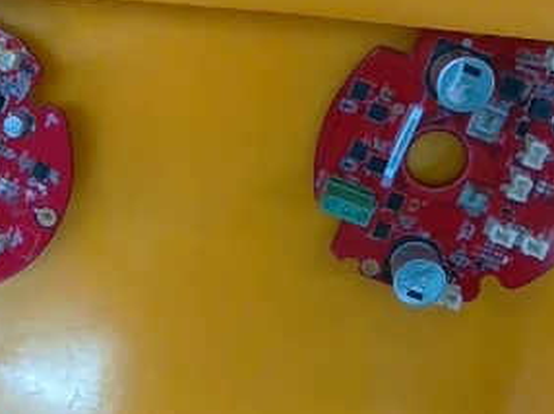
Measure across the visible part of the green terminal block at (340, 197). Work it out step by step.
True span ≈ 1.8 cm
Edges: (321, 190), (375, 212)
Apparent span = sqrt((375 - 321)^2 + (212 - 190)^2) = 58 px
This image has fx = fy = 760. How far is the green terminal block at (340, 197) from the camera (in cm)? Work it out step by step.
Depth = focal length * true span / apparent span = 760 * 1.8 / 58 = 23.6 cm
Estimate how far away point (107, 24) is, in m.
0.225
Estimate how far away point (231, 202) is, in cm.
24.8
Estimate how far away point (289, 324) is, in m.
0.267
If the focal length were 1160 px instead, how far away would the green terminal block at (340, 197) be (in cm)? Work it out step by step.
Depth = focal length * true span / apparent span = 1160 * 1.8 / 58 = 36.0 cm
